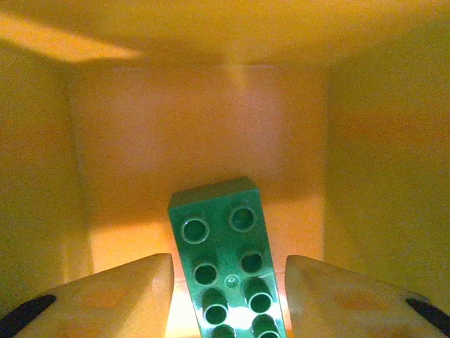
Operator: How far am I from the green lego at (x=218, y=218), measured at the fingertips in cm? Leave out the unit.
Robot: 2.0
